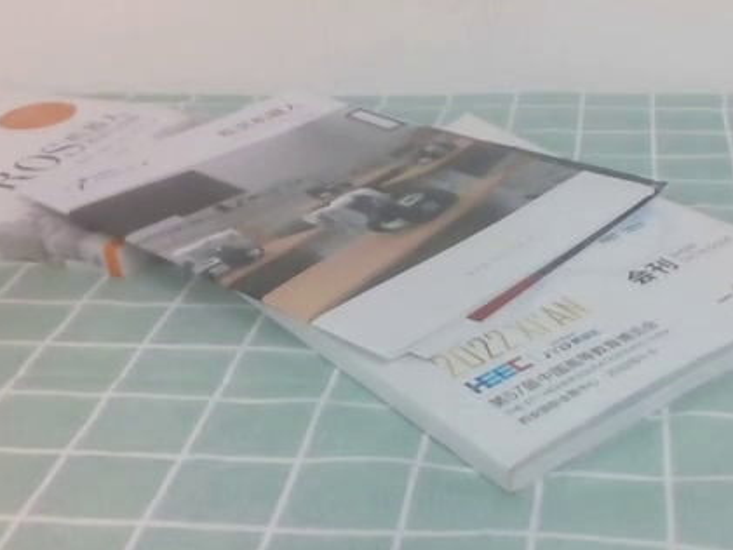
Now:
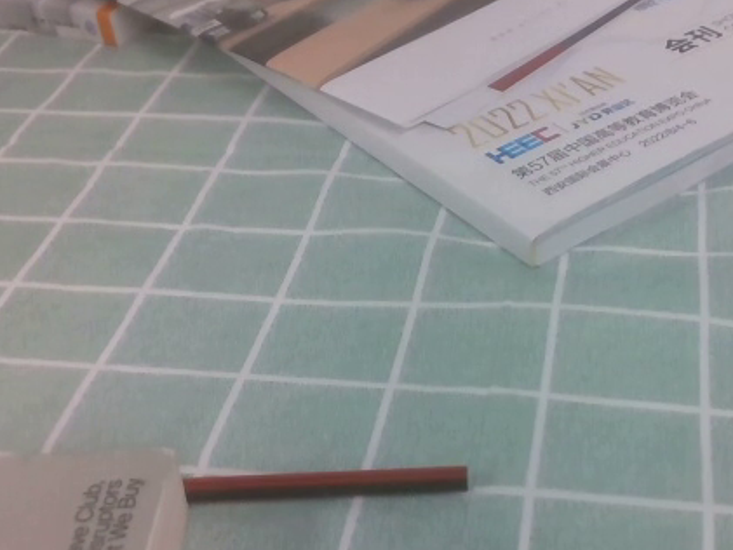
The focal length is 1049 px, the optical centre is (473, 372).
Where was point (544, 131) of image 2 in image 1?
[518, 361]
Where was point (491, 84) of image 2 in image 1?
[469, 315]
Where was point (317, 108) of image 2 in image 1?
[309, 338]
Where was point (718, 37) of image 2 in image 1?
[675, 268]
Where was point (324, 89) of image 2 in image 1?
[315, 323]
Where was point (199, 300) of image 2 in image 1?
[195, 531]
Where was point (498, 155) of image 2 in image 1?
[476, 385]
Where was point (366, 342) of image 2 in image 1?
out of view
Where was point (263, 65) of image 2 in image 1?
[259, 300]
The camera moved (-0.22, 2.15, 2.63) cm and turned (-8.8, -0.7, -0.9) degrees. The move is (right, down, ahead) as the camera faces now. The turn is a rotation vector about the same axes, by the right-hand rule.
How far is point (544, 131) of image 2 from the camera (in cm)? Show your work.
Same point in image 1: (518, 361)
Lens distortion: small
Without the rotation = (518, 361) rotated by (8.8, 0.7, 0.9) degrees = (533, 199)
Shift in y = 199 - 131 = 68 px
Pixels from centre = 199 - 372 = -173 px
Depth = (focal length * move down - pixels from centre * move ahead) / shift = (1049 * 2.15 - (-173) * 2.63) / 68 = (2255.35 - (-454.99)) / 68 = 2710.34 / 68 = 39.9 cm
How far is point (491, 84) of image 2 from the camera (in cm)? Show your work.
Same point in image 1: (469, 315)
Lens distortion: small
Without the rotation = (469, 315) rotated by (8.8, 0.7, 0.9) degrees = (484, 151)
Shift in y = 151 - 84 = 67 px
Pixels from centre = 151 - 372 = -221 px
Depth = (focal length * move down - pixels from centre * move ahead) / shift = (1049 * 2.15 - (-221) * 2.63) / 67 = (2255.35 - (-581.23)) / 67 = 2836.58 / 67 = 42.3 cm
